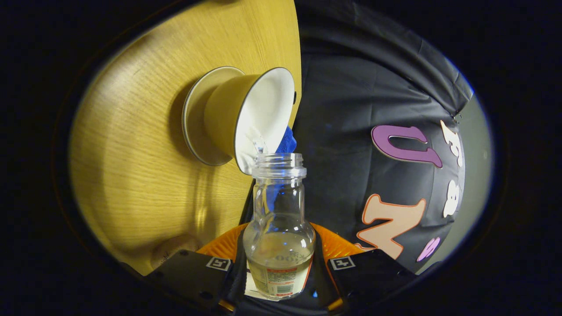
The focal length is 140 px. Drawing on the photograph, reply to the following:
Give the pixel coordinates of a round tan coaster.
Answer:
(173, 248)

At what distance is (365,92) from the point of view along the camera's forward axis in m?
0.463

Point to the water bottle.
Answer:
(279,232)

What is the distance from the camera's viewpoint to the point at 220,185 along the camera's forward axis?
19.1cm

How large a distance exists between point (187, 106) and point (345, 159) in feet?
1.752

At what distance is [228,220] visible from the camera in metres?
0.232

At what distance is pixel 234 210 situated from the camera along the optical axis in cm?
25.0

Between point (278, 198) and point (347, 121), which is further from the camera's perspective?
point (347, 121)

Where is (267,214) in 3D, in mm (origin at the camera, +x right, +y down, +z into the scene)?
(-12, 47, 102)

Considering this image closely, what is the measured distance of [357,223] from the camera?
0.412 metres

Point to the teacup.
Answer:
[246,116]

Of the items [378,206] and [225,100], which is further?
[378,206]

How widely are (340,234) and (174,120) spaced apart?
55.9 cm

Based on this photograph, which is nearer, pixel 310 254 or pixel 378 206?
pixel 310 254

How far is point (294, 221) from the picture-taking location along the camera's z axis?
0.101 meters

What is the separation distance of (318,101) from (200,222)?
61.1 centimetres

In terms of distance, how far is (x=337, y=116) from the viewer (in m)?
0.521

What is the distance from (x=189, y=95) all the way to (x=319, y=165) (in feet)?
1.653

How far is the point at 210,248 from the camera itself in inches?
3.09

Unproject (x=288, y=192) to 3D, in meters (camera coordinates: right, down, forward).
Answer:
(0.005, 0.026, 0.101)
